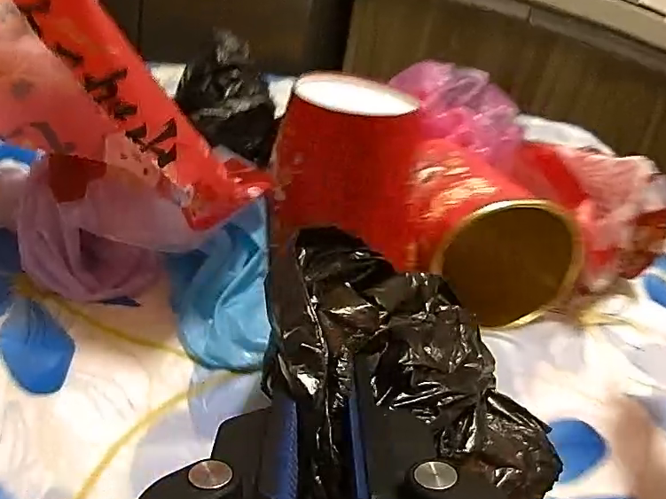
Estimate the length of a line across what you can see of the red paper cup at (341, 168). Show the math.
Actual size ~ 5.5 cm
Endpoints: (271, 162), (410, 175)
Apparent size = sqrt((410 - 271)**2 + (175 - 162)**2) = 140 px
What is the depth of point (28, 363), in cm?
16.4
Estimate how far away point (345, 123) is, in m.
0.189
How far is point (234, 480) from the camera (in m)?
0.077
